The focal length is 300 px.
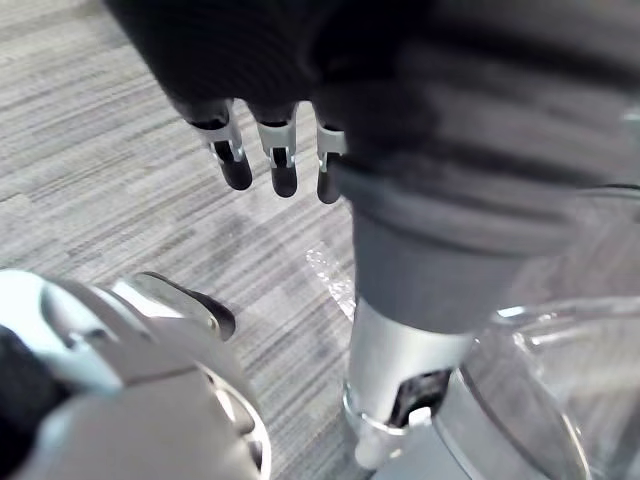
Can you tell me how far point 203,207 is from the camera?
0.560 m

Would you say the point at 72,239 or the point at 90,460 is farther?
the point at 72,239

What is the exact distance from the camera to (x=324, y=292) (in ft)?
1.990

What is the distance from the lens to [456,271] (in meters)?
0.062

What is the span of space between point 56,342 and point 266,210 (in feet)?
1.655

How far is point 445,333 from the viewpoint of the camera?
7.4 centimetres

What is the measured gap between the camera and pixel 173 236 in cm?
53.7

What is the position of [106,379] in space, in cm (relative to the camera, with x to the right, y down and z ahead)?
(-7.7, 4.5, 10.6)

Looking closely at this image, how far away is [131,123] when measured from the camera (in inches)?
21.44

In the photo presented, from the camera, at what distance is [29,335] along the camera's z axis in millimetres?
102

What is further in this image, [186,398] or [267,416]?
[267,416]

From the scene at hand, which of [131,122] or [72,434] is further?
[131,122]

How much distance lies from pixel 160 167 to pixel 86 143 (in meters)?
0.119

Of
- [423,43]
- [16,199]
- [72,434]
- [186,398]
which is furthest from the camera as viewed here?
[16,199]

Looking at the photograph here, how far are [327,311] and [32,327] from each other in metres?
0.517

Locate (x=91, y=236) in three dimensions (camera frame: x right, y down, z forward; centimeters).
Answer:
(-38.7, -2.2, 49.9)

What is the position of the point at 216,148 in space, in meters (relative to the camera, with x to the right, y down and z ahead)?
(-0.046, -0.042, 0.126)

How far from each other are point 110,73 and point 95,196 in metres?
0.232

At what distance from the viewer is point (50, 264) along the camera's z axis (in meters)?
0.476

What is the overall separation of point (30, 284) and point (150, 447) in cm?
8.3

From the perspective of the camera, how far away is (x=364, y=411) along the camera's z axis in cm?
13.7

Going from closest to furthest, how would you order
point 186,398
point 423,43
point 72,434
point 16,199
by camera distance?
point 423,43, point 72,434, point 186,398, point 16,199

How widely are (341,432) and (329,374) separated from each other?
0.355 feet
